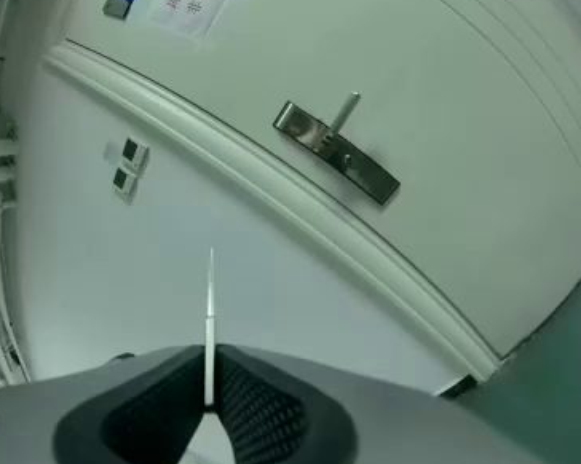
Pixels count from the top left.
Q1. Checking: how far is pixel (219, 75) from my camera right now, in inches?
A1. 20.9 inches.

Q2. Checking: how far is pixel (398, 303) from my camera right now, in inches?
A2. 26.9 inches.

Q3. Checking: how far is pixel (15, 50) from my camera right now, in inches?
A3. 18.0 inches.

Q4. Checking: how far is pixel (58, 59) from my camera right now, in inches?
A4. 18.9 inches.

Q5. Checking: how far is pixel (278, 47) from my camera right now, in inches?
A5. 19.8 inches.

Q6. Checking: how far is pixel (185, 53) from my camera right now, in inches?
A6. 20.1 inches.

